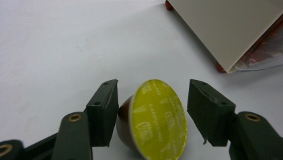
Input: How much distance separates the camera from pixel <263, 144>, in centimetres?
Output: ~5.1 cm
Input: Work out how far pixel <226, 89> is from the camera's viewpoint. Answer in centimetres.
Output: ~14.6 cm
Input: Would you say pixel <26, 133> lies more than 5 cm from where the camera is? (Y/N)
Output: Y
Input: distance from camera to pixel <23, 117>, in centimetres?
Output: ~12.2 cm
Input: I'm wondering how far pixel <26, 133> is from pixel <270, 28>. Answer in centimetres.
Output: ~19.1 cm
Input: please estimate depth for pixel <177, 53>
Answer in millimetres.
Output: ~170 mm
